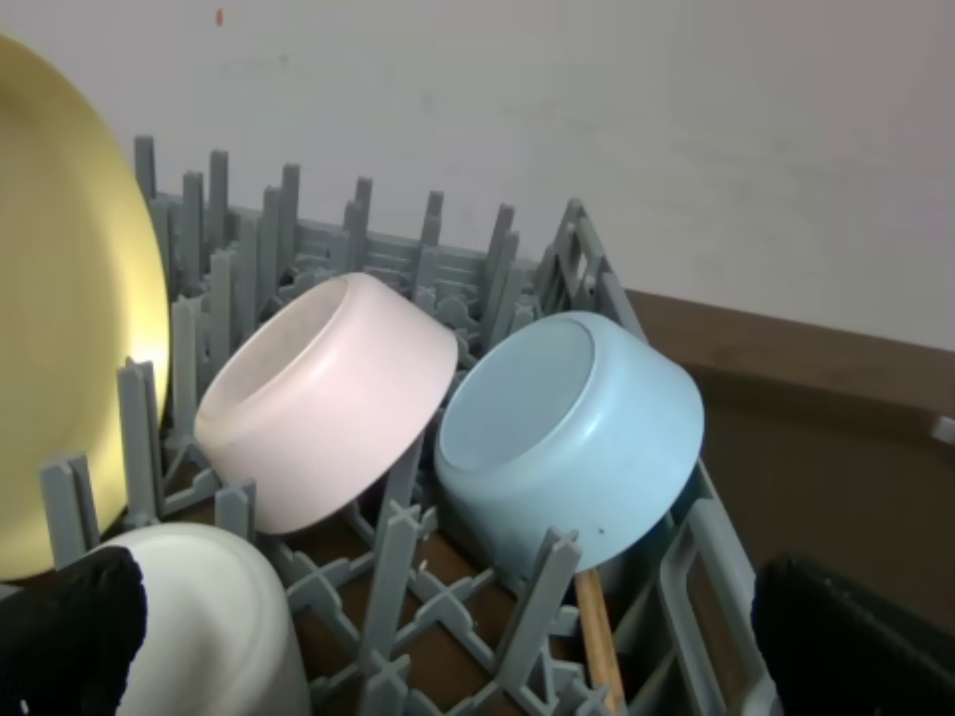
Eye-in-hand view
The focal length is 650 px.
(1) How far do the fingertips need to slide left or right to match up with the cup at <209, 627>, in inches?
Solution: left 2.0
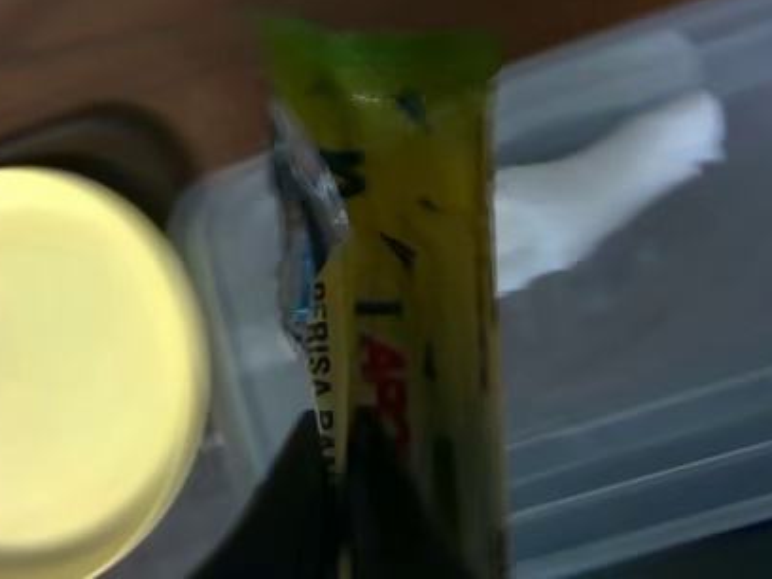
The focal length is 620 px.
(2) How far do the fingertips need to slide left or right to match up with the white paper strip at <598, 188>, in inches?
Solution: right 4.3
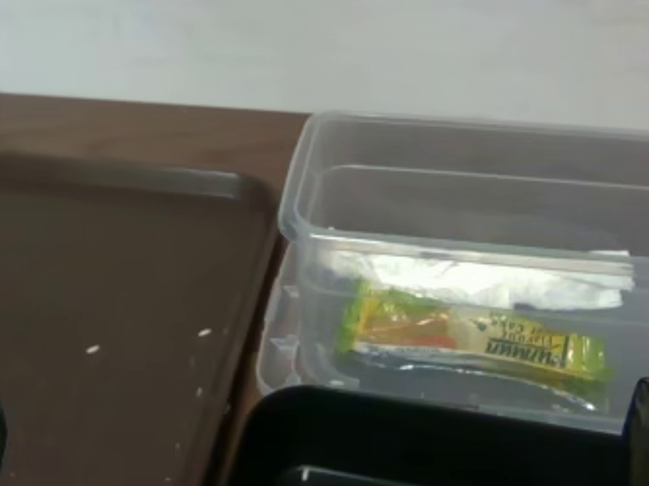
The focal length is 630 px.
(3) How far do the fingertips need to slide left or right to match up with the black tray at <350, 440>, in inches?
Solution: right 0.7
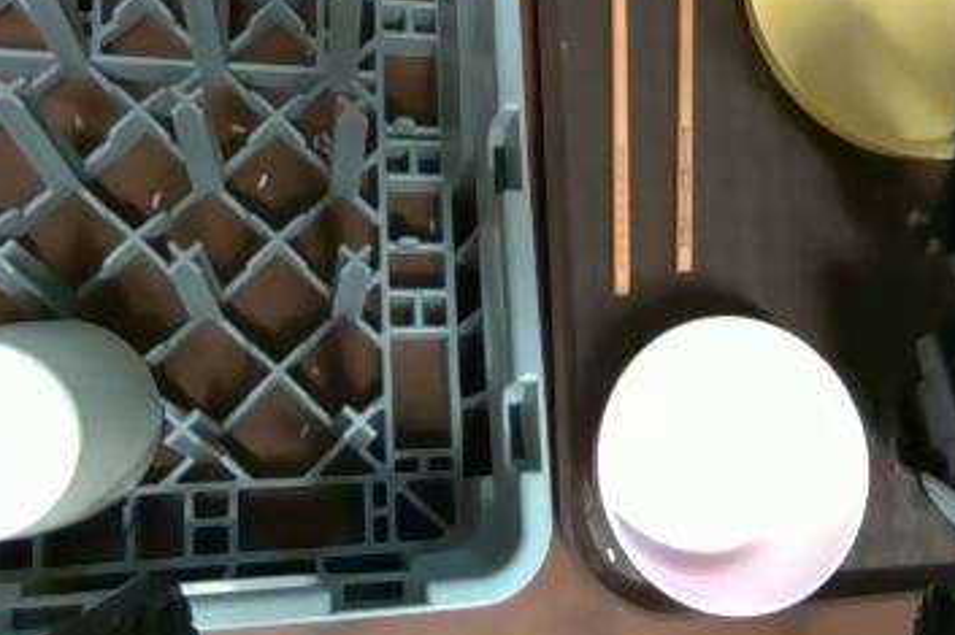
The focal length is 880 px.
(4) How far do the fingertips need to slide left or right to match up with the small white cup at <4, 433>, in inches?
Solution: left 5.7
